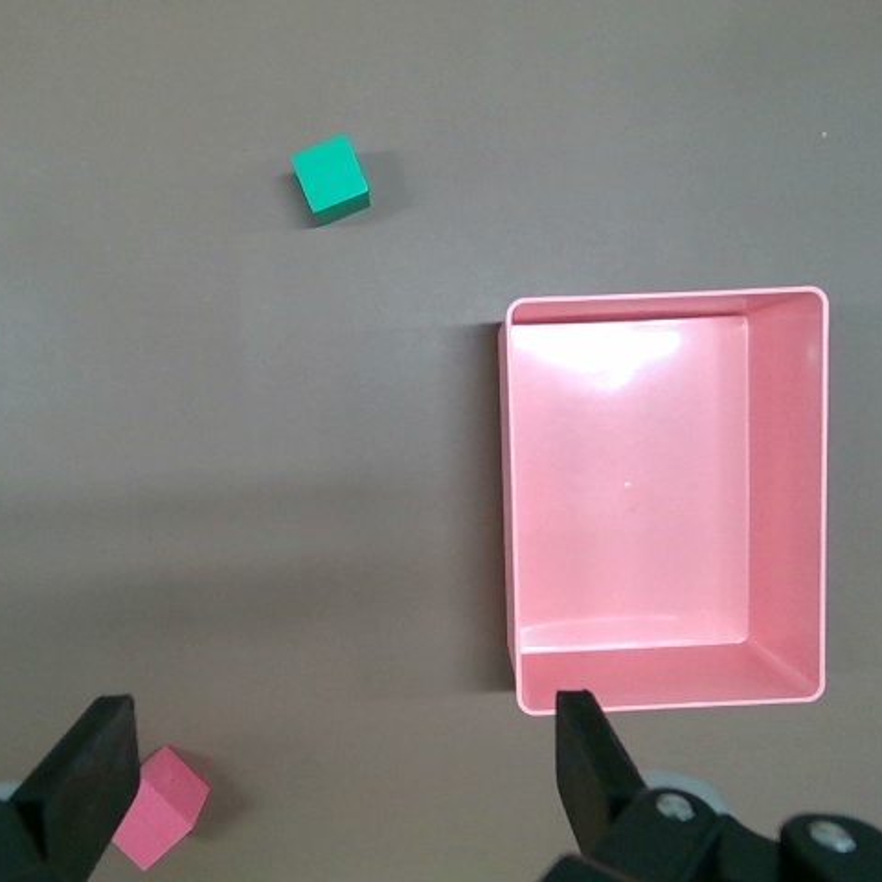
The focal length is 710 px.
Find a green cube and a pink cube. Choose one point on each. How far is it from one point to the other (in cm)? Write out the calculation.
Green cube: at (329, 175), depth ≈ 57.2 cm
Pink cube: at (171, 798), depth ≈ 60.8 cm
Offset in the image plane ≈ 54.1 cm
Depth offset = 60.8 - 57.2 = 3.6 cm
Distance = √(offset in the image plane² + depth offset²) = √(54.1² + 3.6²) = 54.2 cm
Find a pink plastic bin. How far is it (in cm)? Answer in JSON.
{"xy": [666, 414], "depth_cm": 63.3}
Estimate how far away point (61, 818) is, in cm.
11.5
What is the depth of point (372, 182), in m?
0.617
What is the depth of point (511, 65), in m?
0.607
